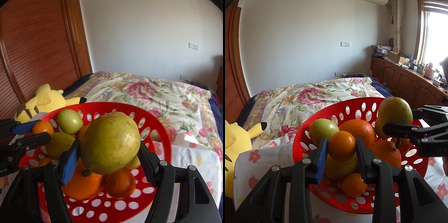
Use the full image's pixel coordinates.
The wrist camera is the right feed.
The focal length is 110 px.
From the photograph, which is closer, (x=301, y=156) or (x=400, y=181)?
(x=400, y=181)

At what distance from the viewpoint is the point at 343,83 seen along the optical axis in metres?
1.146

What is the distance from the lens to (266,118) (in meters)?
0.657

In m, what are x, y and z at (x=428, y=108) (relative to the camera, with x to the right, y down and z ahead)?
(0.170, -0.007, 0.141)

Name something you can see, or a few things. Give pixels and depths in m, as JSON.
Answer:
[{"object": "small round orange", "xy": [342, 146], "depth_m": 0.100}]

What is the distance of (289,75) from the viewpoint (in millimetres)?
1661

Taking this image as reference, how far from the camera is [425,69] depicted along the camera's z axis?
977 mm

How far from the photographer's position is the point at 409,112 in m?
0.131

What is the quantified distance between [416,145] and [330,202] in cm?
10.7

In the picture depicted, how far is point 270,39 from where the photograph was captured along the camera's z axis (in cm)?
114.2

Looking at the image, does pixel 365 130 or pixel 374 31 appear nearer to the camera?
pixel 365 130

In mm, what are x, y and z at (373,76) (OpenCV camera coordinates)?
(747, -706, 1961)

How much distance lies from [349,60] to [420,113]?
192.7cm

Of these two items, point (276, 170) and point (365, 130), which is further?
point (365, 130)

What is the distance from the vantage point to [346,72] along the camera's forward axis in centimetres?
195.8

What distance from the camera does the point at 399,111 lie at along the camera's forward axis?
13.2cm

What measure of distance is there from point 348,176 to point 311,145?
8.6cm

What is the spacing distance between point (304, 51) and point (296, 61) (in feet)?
0.684
